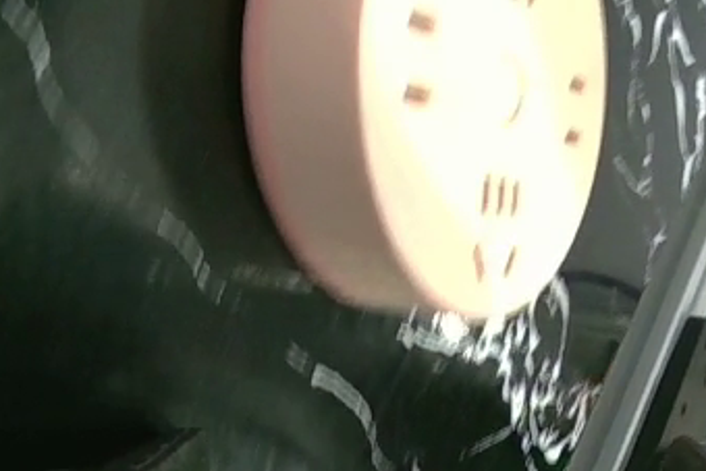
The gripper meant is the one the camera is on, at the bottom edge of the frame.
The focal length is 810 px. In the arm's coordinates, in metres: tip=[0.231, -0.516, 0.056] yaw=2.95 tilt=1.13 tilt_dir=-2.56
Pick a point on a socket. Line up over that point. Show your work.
Socket: at (432, 65)
Going straight down, the gripper lands at: (272, 421)
Gap right in the image ≈ 0.010 m
Gap up in the image ≈ 0.071 m
Image right, in the arm's axes = (cos(yaw), sin(yaw)) = (cos(2.95), sin(2.95)) = (-0.982, 0.190)
Image up, in the arm's axes = (-sin(yaw), cos(yaw)) = (-0.190, -0.982)
Move = gap right × image right + gap up × image up = 0.010 × (-0.982, 0.190) + 0.071 × (-0.190, -0.982) = (-0.023, -0.068) m
New position = tip + move = (0.231, -0.516) + (-0.023, -0.068) = (0.208, -0.584) m
Length of the move = √((-0.023)² + (-0.068)²) = 0.072 m
Lined up to begin with (within 0.02 m)? 0.072 ≥ 0.02, so no
